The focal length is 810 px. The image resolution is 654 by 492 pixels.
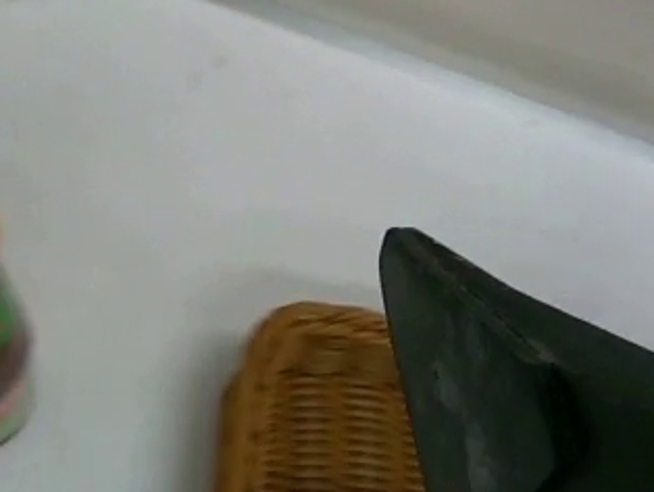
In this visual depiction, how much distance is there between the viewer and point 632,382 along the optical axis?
0.082 m

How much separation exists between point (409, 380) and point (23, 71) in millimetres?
402

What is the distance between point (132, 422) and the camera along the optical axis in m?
0.403

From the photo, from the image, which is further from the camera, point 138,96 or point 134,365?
point 138,96

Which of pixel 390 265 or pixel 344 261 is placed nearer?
pixel 390 265

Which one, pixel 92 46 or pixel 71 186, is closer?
pixel 71 186

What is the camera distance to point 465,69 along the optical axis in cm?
57.4

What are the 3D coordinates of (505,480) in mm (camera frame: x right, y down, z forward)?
(19, 25, 96)

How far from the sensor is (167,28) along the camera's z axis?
0.512 m

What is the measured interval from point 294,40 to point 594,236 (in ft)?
0.748

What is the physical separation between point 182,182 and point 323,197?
0.282 feet

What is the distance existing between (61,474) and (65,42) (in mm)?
258

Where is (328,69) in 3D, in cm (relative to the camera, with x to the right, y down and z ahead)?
(0.1, -11.7, 53.7)

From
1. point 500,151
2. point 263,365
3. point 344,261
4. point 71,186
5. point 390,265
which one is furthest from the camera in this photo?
point 500,151

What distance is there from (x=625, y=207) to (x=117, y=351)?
13.49 inches

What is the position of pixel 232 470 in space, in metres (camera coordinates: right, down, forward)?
(-0.041, 0.094, 0.350)

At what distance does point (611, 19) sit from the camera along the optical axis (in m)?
0.528

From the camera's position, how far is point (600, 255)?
538mm

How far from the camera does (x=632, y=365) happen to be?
8.9 cm

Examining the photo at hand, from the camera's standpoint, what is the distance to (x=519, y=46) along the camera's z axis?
0.565 meters

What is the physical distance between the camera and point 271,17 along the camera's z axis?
543 mm

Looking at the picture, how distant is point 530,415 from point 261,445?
0.281 m

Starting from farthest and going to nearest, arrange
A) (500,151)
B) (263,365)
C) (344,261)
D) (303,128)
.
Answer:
1. (500,151)
2. (303,128)
3. (344,261)
4. (263,365)
